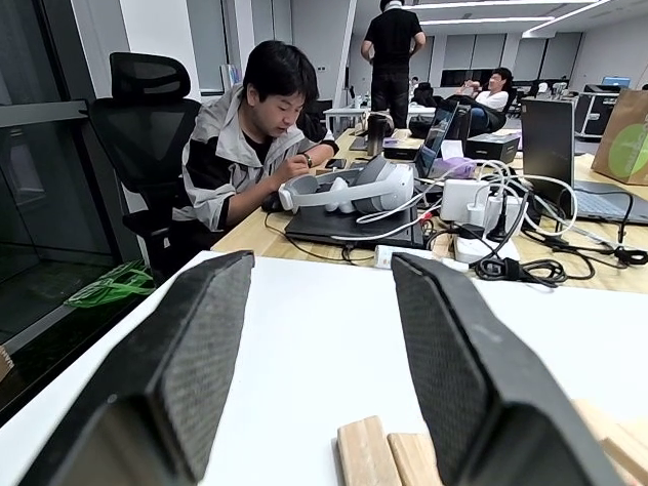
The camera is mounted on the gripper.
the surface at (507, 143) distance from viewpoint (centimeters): 119.1
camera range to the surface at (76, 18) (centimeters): 116.4
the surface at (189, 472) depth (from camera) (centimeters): 5.9
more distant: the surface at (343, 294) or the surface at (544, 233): surface at (544, 233)
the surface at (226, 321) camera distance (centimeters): 7.8
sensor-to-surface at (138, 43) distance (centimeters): 124.1
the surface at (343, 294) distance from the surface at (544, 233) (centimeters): 45.8
